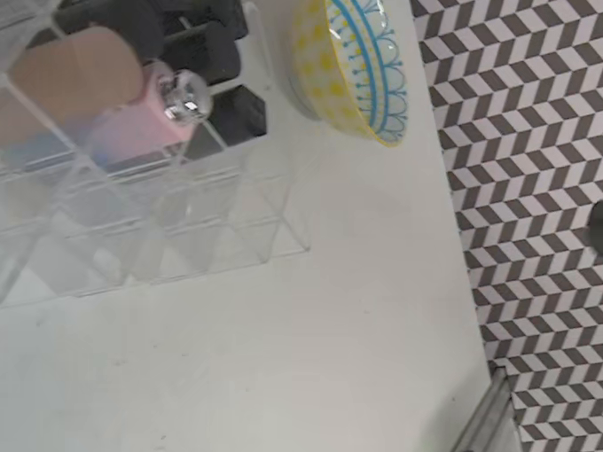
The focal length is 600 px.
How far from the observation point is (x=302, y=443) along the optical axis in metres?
0.404

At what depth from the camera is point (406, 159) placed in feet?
2.263

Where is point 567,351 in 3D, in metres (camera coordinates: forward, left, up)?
(0.757, -0.365, -0.160)

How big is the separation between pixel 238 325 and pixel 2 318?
13.5 centimetres

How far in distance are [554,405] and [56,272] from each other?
700mm

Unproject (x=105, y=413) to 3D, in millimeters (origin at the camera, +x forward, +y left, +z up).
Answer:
(293, 82, -80)

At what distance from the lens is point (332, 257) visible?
0.496m

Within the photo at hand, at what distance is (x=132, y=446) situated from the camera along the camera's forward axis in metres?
0.299

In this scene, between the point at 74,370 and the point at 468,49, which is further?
the point at 468,49

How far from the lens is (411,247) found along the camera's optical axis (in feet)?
2.134

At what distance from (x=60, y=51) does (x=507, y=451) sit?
725mm

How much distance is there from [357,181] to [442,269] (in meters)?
0.220

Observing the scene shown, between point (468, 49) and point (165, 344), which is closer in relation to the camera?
point (165, 344)

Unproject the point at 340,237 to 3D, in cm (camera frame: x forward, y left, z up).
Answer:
(51.4, -3.6, -1.1)

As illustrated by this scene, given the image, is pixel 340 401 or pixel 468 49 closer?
pixel 340 401

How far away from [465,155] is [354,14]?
1.072ft

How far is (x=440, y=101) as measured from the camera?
0.789 m

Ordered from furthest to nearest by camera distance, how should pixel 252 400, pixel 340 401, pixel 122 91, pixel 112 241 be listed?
pixel 340 401
pixel 252 400
pixel 112 241
pixel 122 91

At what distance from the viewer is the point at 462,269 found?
798 millimetres

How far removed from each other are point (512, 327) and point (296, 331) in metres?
0.471

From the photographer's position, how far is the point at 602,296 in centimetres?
72.1

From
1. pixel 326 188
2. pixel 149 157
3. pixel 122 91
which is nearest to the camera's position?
pixel 122 91

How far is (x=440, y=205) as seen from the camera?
76.2 cm
